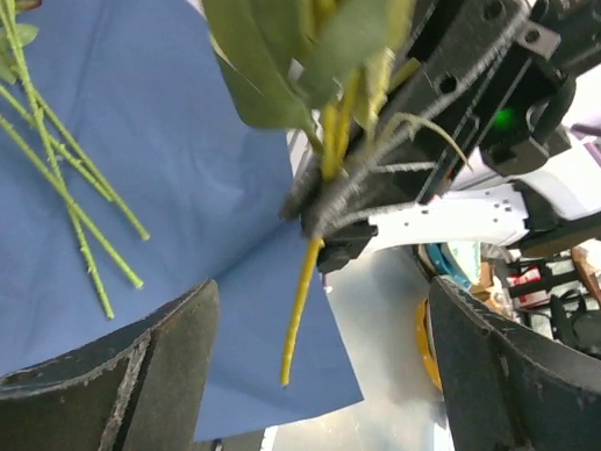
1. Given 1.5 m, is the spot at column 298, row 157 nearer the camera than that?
Yes.
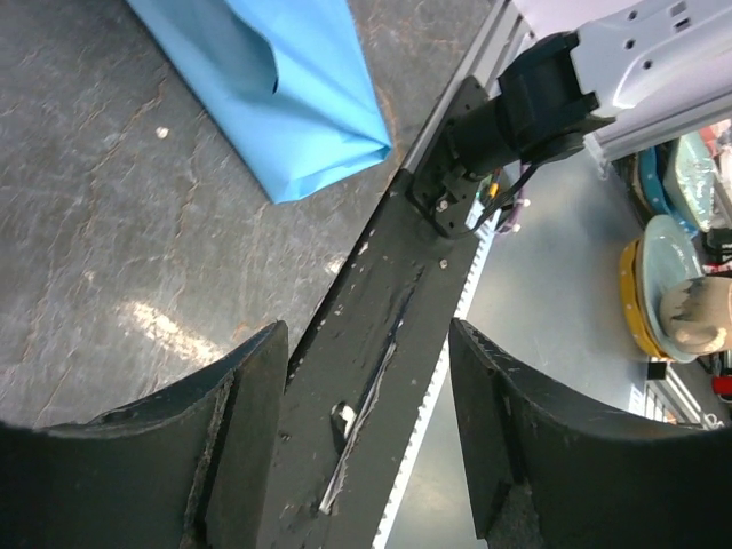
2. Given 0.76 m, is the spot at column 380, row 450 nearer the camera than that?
Yes.
